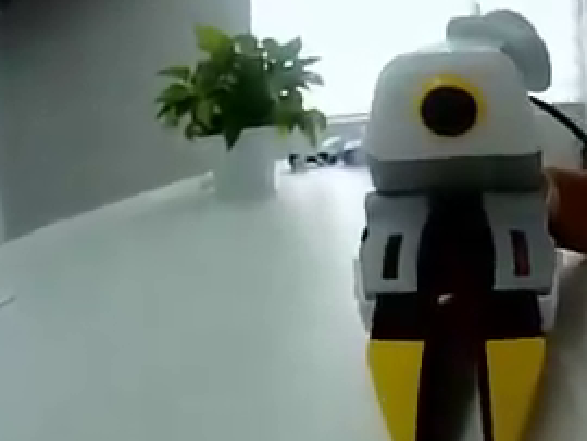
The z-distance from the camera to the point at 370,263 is 19cm.
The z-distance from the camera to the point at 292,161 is 134cm.
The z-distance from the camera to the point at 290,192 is 86cm.
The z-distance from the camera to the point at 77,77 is 284cm.
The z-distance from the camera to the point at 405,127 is 19cm.
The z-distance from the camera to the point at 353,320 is 27cm.
